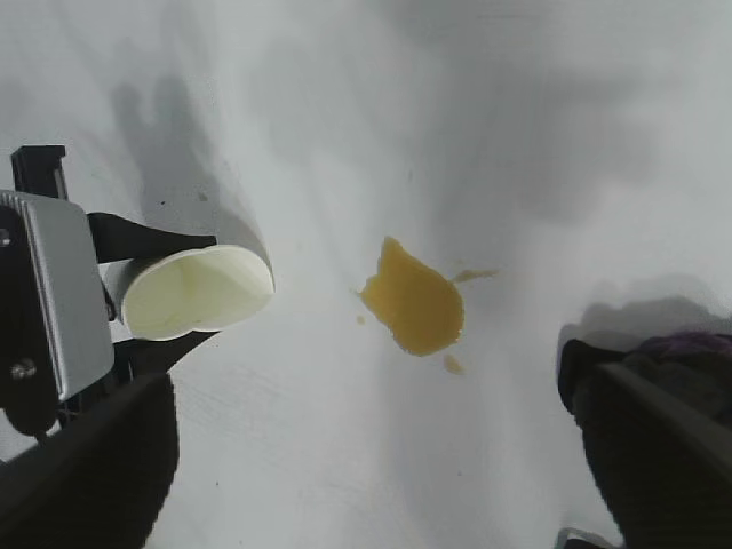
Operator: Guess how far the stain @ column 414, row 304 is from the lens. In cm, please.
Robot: 29.0 centimeters
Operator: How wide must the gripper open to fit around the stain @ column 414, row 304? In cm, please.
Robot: 5.2 centimeters
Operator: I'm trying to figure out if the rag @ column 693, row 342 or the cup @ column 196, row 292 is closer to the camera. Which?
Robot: the rag
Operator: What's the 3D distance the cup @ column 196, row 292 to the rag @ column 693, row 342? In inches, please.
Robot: 8.5 inches
